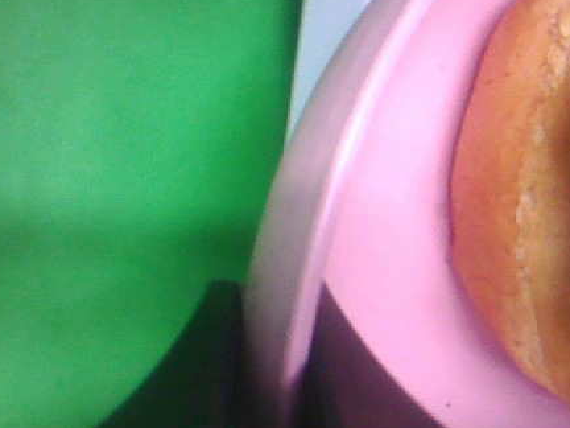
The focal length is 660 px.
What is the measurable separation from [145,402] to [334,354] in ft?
0.085

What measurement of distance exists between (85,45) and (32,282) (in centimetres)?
6.1

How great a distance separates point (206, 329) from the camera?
9.9cm

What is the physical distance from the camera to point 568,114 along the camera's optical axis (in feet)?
0.439

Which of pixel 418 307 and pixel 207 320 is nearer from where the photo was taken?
pixel 207 320

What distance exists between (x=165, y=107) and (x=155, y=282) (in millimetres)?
48

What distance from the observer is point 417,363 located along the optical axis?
0.489ft

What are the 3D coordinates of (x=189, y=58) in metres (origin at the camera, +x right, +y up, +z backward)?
(-0.026, 0.043, -0.178)

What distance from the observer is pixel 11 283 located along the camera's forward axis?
0.163 m

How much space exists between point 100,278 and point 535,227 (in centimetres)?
10.6

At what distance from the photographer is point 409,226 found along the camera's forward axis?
14.3cm

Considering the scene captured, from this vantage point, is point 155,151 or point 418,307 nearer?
point 418,307

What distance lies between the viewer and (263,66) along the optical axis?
0.191 m

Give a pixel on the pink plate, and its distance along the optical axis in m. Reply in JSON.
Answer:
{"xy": [368, 209], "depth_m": 0.135}

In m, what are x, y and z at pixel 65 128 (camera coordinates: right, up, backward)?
(-0.055, 0.021, -0.162)

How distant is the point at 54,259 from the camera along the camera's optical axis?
0.549 feet

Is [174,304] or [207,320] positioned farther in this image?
[174,304]

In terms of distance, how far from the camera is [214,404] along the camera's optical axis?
8.1 centimetres

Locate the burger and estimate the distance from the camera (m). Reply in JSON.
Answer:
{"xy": [527, 197], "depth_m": 0.135}
